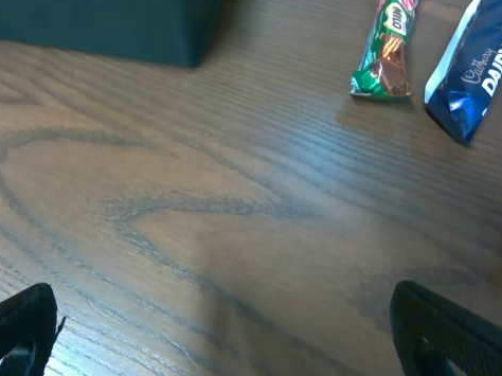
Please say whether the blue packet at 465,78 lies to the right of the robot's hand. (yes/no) yes
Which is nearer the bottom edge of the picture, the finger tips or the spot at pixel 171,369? the spot at pixel 171,369
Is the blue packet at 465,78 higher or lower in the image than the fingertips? higher
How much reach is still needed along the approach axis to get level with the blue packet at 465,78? approximately 125mm
